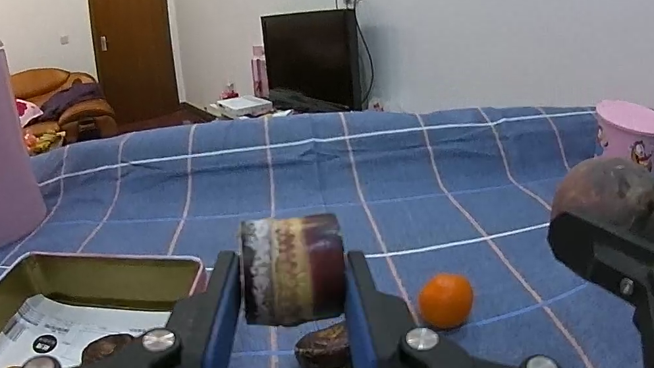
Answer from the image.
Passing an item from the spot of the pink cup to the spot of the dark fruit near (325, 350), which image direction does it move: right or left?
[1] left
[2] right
1
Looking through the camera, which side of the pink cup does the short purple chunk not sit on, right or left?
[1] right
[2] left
1
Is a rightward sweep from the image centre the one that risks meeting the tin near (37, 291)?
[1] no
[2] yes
1
